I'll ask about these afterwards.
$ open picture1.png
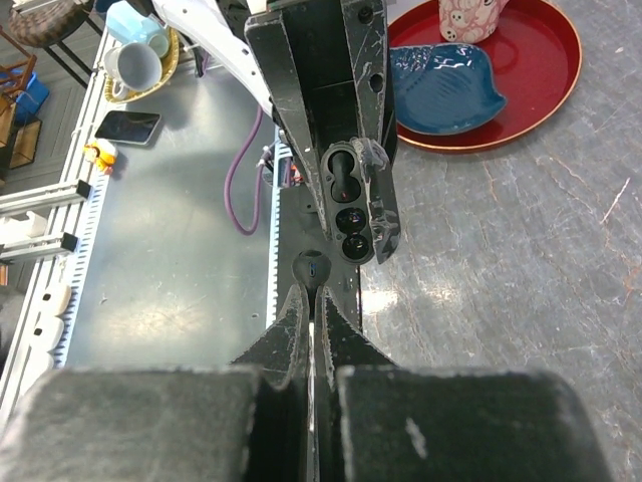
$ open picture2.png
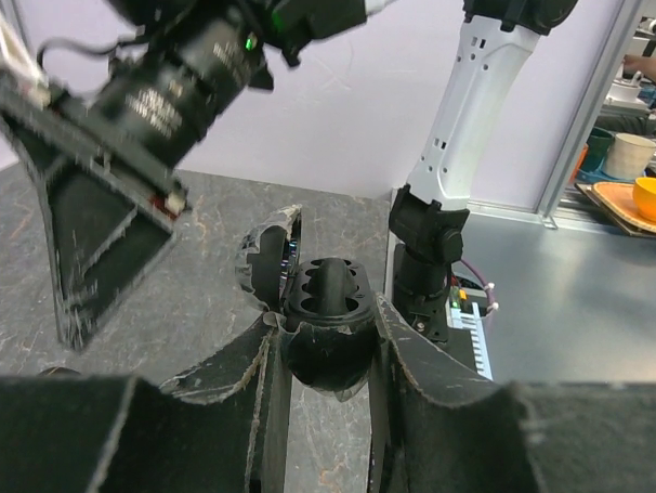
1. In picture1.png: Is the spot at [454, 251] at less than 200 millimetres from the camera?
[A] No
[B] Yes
A
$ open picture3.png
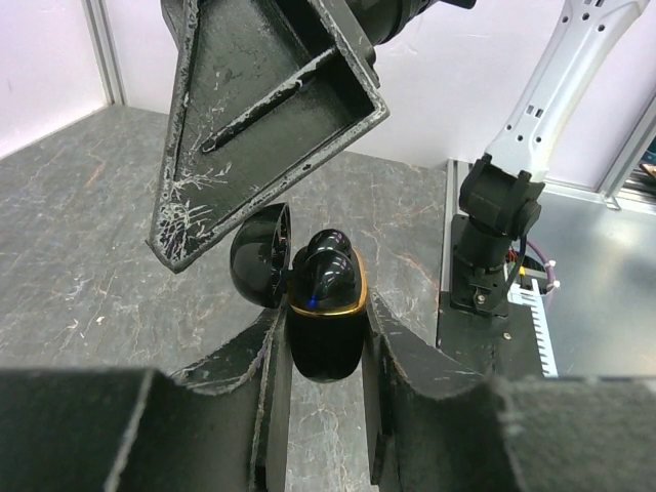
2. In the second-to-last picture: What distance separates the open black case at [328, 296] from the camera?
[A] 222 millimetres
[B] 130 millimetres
B
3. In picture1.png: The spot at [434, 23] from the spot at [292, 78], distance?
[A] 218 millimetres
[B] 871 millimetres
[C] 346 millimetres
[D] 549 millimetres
D
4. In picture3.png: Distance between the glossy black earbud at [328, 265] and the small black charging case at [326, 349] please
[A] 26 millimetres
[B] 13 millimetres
A
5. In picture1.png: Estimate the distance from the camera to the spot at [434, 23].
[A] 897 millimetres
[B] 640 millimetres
B
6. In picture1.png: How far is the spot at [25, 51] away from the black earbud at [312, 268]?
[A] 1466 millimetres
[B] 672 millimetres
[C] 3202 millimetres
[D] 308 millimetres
C
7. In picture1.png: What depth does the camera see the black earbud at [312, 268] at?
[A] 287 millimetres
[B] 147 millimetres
B
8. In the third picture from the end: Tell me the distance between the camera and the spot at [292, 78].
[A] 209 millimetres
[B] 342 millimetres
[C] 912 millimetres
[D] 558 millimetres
A
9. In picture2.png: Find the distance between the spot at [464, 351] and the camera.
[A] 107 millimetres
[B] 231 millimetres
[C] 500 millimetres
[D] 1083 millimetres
C
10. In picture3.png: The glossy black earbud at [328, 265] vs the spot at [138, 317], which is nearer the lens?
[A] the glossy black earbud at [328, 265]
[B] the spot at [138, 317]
A
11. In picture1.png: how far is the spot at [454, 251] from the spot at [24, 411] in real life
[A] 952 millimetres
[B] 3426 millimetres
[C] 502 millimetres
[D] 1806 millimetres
C
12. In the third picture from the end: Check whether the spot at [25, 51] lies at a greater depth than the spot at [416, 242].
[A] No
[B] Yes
B
